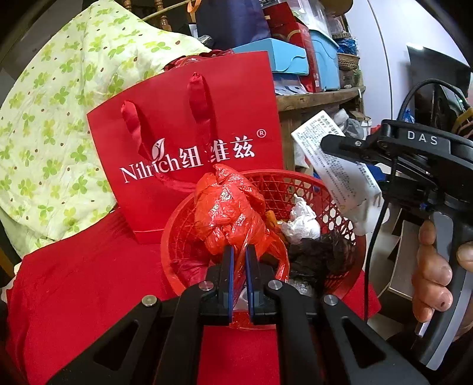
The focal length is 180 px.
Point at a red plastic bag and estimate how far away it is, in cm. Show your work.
Location: (230, 206)
Edges: (204, 243), (264, 217)
Span in pixels = sqrt((264 - 204)^2 + (243 - 217)^2) = 65 px
Real span: about 4.7 cm
Distance from the camera = focal length * real span / span in pixels = 180 * 4.7 / 65 = 13.0 cm
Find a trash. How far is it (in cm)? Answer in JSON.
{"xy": [303, 225], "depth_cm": 25.2}
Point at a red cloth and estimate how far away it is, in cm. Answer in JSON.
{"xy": [100, 292], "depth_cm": 29.4}
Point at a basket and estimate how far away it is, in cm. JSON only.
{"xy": [278, 186], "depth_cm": 29.4}
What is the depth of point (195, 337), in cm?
5.0
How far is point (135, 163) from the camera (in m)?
0.295
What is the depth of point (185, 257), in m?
0.215
